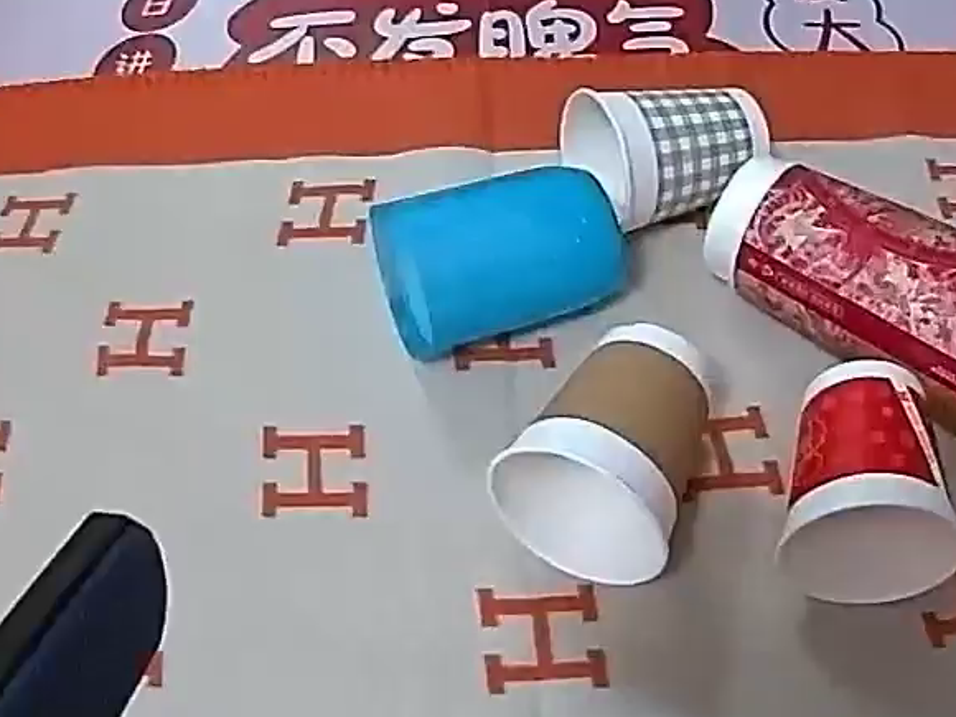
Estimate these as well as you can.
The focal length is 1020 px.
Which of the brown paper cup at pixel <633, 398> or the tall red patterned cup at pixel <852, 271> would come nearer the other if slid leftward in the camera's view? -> The tall red patterned cup
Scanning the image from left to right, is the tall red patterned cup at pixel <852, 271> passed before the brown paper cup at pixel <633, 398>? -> No
